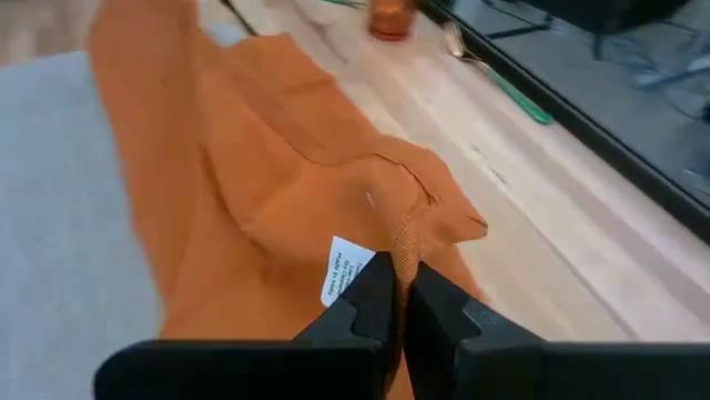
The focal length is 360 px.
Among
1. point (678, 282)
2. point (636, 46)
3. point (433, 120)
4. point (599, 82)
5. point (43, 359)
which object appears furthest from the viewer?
point (636, 46)

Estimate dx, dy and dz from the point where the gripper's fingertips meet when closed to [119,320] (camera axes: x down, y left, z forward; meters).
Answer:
(0.062, 0.171, 0.133)

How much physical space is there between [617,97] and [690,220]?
6.693 ft

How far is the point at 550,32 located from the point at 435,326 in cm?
287.2

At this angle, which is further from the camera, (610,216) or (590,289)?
(610,216)

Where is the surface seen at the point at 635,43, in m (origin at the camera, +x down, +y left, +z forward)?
(-1.045, -1.845, 2.354)

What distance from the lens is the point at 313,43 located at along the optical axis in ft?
1.58

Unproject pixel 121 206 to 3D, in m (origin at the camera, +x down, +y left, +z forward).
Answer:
(0.003, 0.196, 0.299)

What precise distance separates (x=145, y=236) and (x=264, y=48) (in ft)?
0.90

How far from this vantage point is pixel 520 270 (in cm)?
29.5

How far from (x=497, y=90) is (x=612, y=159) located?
0.15 m

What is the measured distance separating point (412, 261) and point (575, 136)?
1.337 ft

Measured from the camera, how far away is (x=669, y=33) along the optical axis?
2.48 metres

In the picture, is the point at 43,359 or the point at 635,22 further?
the point at 635,22

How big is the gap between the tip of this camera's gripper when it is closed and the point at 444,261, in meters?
0.19

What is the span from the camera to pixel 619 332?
269mm

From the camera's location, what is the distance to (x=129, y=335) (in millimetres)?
237

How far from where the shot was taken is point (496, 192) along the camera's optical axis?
1.135 feet

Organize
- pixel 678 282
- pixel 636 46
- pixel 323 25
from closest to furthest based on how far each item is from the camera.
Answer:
pixel 678 282 < pixel 323 25 < pixel 636 46

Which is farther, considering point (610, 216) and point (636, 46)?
point (636, 46)

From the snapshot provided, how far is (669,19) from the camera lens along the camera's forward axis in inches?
103.18

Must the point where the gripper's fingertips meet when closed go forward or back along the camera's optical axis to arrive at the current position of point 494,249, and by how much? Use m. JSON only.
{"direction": "forward", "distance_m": 0.196}

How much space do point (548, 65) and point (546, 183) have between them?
2125 mm

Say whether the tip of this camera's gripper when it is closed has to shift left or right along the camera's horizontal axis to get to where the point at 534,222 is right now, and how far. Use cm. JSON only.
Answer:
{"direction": "right", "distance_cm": 15.2}

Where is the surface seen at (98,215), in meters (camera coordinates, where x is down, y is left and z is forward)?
(0.010, 0.211, 0.292)

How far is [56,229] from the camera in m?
0.28

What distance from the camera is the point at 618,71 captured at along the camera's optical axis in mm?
2117
